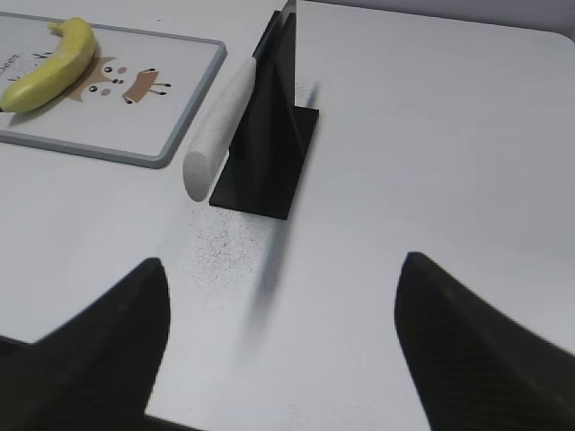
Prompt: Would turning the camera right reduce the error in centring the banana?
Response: no

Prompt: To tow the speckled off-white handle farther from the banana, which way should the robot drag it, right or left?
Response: right

